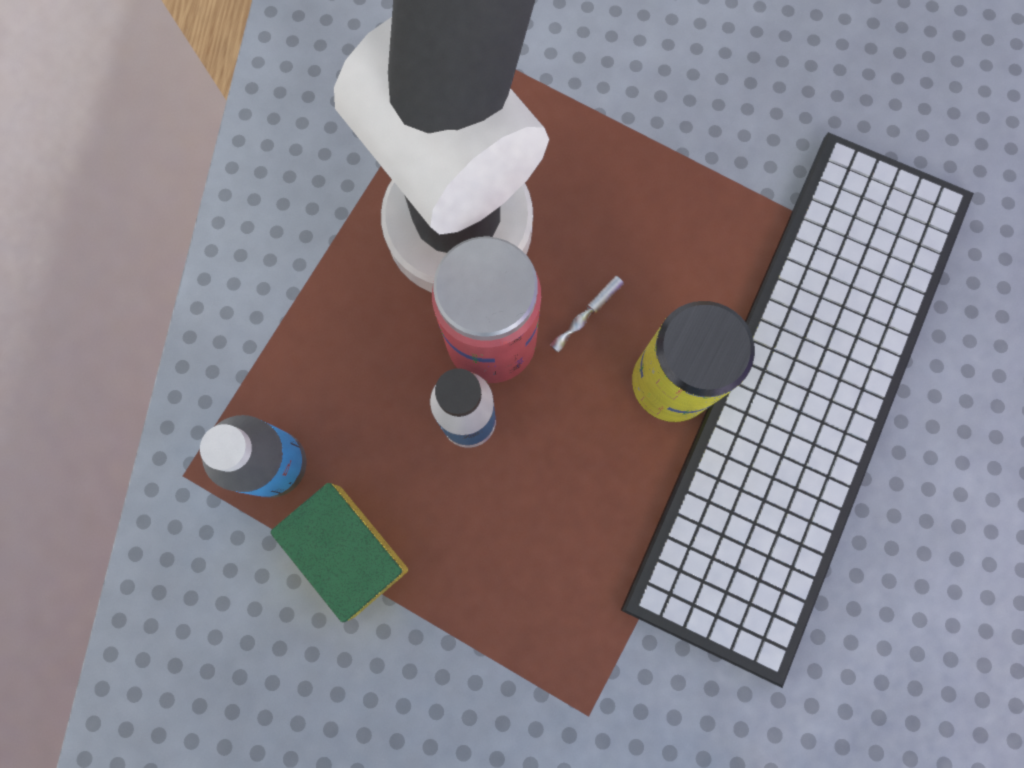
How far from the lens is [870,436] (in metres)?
0.639

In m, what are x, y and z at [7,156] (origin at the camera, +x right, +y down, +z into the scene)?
(-0.469, -0.211, 0.758)

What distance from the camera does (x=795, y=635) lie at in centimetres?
61.1

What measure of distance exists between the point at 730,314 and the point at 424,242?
24.8 cm

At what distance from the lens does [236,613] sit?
62.8 centimetres

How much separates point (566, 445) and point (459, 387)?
0.153 m

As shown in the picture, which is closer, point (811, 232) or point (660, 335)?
point (660, 335)

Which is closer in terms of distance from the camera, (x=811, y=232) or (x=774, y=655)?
(x=774, y=655)

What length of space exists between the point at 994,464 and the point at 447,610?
448 millimetres

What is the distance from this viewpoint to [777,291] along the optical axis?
65.9 centimetres

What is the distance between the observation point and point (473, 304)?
522 mm

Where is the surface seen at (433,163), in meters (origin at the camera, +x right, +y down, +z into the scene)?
(-0.045, -0.127, 0.472)

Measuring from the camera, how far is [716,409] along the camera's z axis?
644 millimetres

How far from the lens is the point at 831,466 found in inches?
25.00

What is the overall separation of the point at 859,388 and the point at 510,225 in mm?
306

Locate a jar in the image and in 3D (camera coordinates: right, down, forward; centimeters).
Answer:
[488,307], at (-1.5, -4.9, 52.2)

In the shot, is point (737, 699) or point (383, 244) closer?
point (737, 699)

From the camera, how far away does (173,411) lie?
659mm
